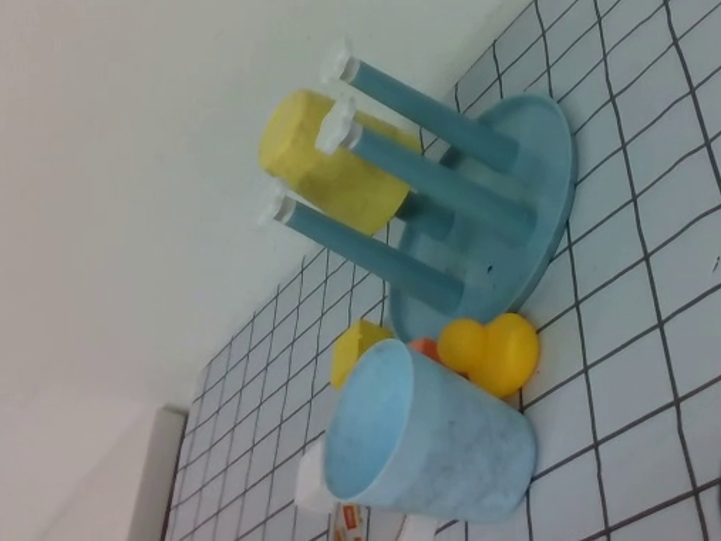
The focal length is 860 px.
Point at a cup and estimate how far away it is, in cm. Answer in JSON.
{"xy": [428, 442], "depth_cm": 35.2}
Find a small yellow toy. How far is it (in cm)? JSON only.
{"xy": [491, 349], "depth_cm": 41.5}
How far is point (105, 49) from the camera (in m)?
0.580
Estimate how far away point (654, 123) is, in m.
0.421
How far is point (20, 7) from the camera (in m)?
0.555
